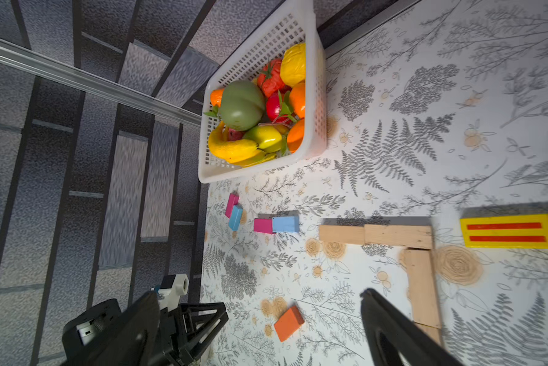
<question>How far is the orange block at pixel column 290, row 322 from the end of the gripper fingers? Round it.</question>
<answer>13 inches from the fingertips.</answer>
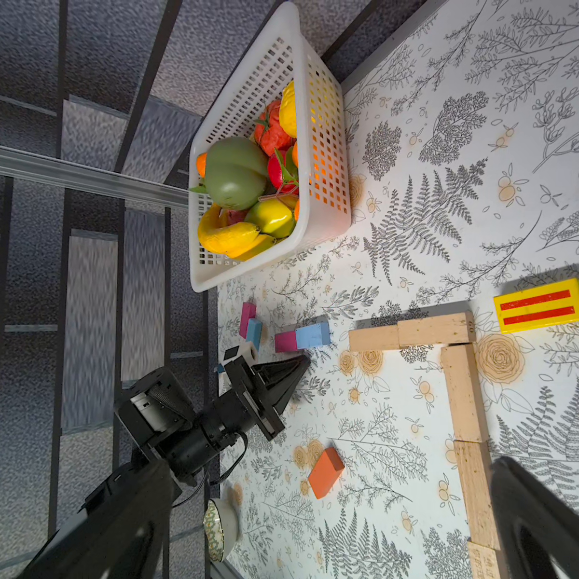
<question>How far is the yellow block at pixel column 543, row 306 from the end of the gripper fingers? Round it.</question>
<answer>9 inches from the fingertips.</answer>
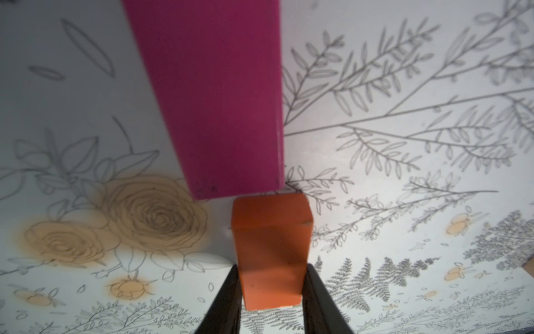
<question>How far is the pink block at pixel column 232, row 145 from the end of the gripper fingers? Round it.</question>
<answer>3 inches from the fingertips.</answer>
